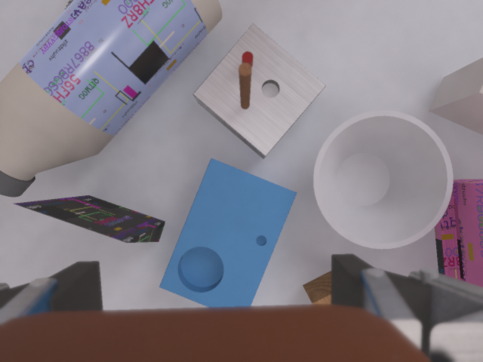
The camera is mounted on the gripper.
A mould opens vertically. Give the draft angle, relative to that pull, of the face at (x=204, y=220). 90°
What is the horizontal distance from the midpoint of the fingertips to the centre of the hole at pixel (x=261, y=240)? 22 millimetres
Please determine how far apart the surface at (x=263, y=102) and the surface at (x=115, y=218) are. 123 millimetres
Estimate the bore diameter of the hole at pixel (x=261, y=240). 7 millimetres
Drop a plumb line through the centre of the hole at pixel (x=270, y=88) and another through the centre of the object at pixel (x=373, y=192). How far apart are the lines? 95 millimetres
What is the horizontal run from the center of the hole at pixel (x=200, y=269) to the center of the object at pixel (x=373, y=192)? 135 millimetres
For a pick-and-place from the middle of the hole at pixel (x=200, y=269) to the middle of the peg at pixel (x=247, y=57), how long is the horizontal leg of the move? 144 millimetres
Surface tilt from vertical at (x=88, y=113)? 40°
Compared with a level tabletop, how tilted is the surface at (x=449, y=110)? 90°
